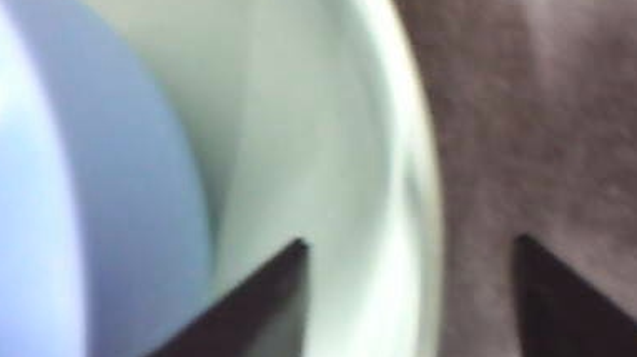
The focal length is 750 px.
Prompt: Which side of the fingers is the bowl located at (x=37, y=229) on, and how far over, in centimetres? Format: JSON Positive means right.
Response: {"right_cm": -9.1}

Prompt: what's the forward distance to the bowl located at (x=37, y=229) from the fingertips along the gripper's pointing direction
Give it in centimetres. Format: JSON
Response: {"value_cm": 5.5}

